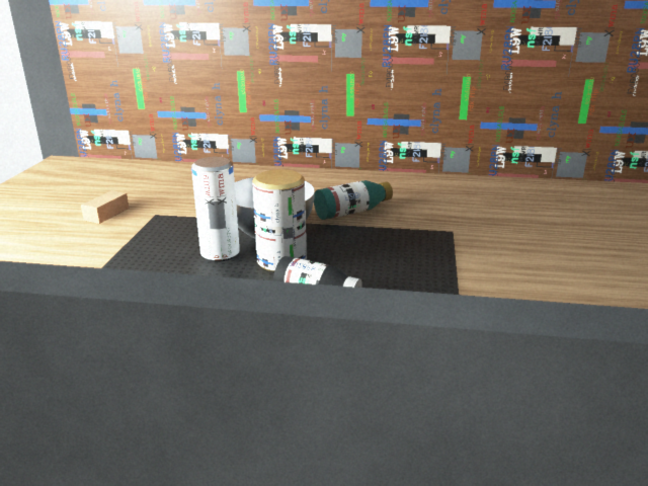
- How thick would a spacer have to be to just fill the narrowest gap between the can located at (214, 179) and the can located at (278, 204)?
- approximately 3 centimetres
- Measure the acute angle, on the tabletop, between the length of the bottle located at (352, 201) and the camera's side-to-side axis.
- approximately 28°
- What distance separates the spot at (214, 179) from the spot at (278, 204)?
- approximately 9 centimetres
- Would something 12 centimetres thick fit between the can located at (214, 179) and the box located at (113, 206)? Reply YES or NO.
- YES
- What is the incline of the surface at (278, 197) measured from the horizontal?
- approximately 90°
